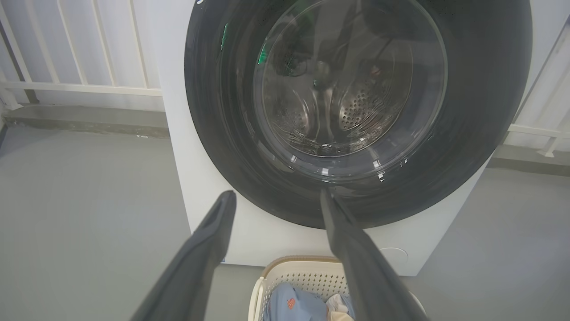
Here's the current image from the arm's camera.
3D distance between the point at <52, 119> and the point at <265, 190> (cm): 155.7
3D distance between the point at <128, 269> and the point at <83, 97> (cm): 133.0
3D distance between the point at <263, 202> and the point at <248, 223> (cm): 10.1
